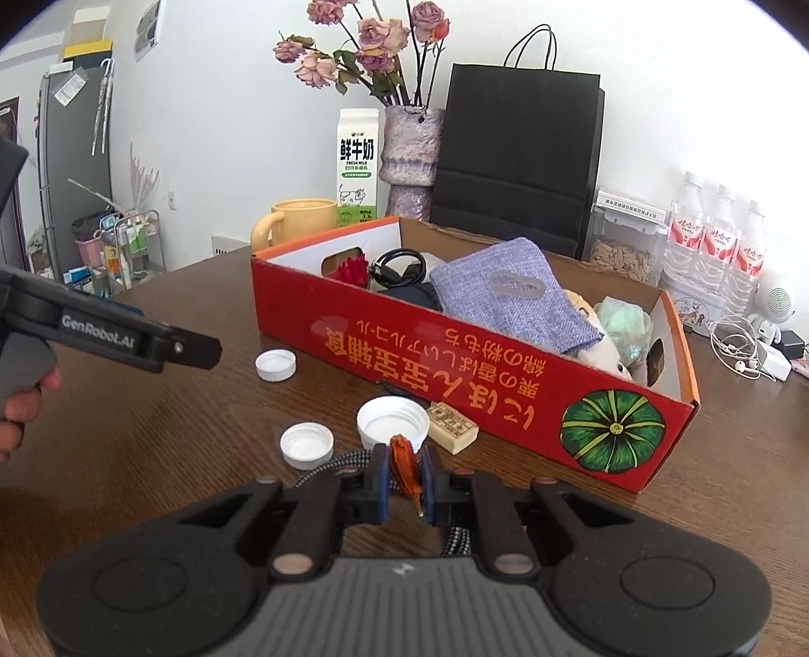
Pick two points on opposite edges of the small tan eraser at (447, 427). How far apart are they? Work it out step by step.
True span ≈ 3.2 cm
Opposite edges: (427, 413), (470, 443)
Apparent span = sqrt((470 - 427)^2 + (443 - 413)^2) = 52 px
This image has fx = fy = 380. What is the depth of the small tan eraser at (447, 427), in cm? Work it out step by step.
Depth = focal length * true span / apparent span = 380 * 3.2 / 52 = 23.4 cm
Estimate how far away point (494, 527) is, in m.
0.068
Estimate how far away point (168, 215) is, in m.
1.390
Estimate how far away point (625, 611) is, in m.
0.038
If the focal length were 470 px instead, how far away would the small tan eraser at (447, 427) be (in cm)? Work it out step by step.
Depth = focal length * true span / apparent span = 470 * 3.2 / 52 = 28.9 cm
